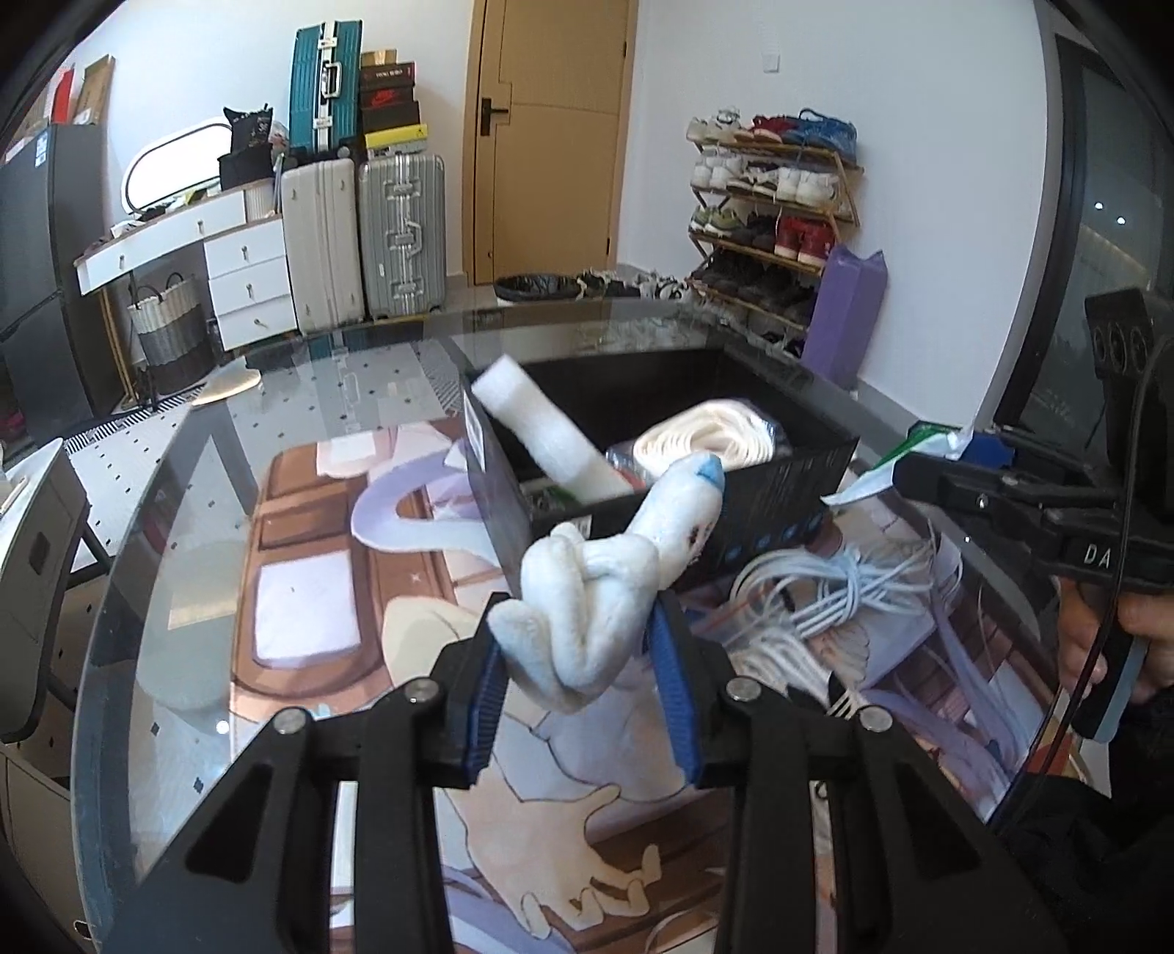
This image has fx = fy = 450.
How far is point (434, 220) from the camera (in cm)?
147.7
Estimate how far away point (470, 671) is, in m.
0.084
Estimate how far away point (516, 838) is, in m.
0.119
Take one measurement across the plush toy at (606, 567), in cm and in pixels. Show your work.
Real span ~ 3.0 cm
Edge pixels: (551, 532), (653, 596)
Span in the image = sqrt((653 - 551)**2 + (596 - 532)**2) = 120 px
